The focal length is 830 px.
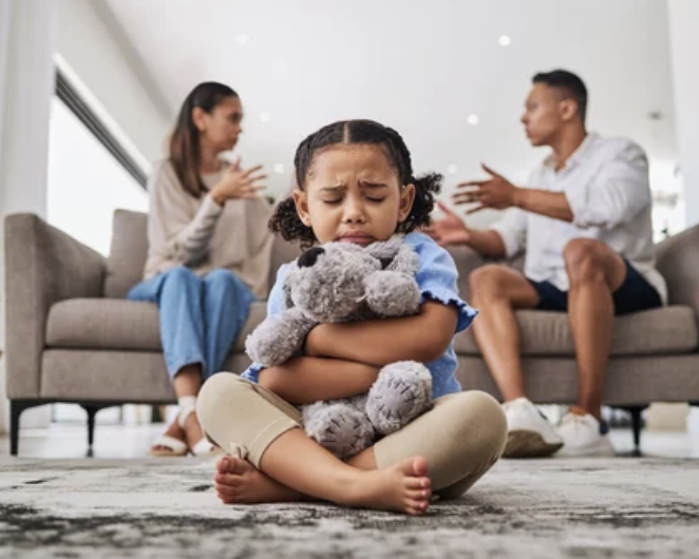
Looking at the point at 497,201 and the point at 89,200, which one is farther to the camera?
the point at 89,200

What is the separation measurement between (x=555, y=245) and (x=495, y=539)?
6.40ft

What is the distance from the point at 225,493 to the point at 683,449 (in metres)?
2.21

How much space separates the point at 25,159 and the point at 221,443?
3158mm

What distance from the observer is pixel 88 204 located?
6383 mm

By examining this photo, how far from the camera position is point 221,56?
636 cm

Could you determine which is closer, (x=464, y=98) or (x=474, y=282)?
(x=474, y=282)

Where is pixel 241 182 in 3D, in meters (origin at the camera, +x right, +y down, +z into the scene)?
(-0.31, -0.27, 2.33)

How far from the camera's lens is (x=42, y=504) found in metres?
0.88

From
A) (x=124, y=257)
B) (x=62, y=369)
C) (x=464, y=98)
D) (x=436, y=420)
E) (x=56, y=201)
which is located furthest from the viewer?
(x=464, y=98)

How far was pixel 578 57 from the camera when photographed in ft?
20.9

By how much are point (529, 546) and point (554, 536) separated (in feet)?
0.21

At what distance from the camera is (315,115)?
298 inches

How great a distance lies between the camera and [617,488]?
1106 millimetres

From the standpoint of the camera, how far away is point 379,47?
6191 millimetres

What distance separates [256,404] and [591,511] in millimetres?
368

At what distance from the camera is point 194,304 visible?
2219 mm

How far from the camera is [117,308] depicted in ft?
7.40

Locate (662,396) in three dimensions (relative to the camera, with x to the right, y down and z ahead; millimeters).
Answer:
(852, 318, 2254)

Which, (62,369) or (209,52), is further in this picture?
(209,52)

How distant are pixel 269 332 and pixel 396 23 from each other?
524 centimetres

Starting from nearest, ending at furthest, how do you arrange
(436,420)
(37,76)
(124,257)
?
1. (436,420)
2. (124,257)
3. (37,76)

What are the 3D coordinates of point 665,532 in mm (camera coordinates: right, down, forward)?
(256, 205, 670)
